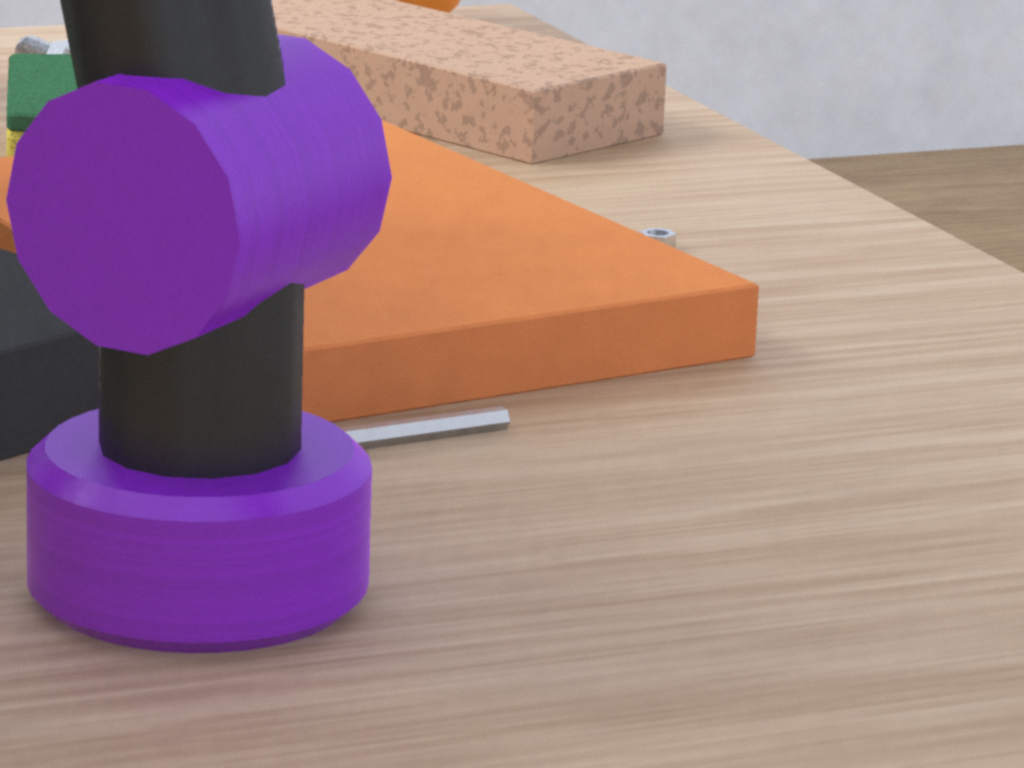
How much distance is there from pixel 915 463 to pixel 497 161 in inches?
12.26

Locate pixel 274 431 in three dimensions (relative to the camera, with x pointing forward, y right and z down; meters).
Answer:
(0.750, -0.051, 0.010)

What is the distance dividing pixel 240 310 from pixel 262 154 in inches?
1.34

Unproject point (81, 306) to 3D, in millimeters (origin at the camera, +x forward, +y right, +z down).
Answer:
(731, -89, -16)

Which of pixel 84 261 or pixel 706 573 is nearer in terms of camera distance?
pixel 84 261

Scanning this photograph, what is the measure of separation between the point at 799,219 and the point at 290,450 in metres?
0.377

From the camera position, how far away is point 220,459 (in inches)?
29.28

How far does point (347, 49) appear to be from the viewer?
1202 millimetres

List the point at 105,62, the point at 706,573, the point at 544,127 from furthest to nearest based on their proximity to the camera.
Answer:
the point at 544,127 → the point at 706,573 → the point at 105,62

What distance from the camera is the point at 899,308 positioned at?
1.011 m

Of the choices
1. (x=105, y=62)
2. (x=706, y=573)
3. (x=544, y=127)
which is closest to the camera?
(x=105, y=62)

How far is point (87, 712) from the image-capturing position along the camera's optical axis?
712mm

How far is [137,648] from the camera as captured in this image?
0.745m

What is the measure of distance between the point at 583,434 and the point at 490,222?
12.8 centimetres

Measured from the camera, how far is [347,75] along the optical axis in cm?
75.7

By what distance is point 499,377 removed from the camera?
91.6 cm

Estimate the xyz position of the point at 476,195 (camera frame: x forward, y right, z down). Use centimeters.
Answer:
(103.2, -1.0, -5.5)

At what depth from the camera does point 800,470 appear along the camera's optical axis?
871 millimetres

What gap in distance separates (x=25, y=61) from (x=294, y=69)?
0.419 m

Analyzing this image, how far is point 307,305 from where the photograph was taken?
0.918m

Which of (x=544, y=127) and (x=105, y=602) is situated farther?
(x=544, y=127)

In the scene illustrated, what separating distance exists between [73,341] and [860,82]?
3958 millimetres
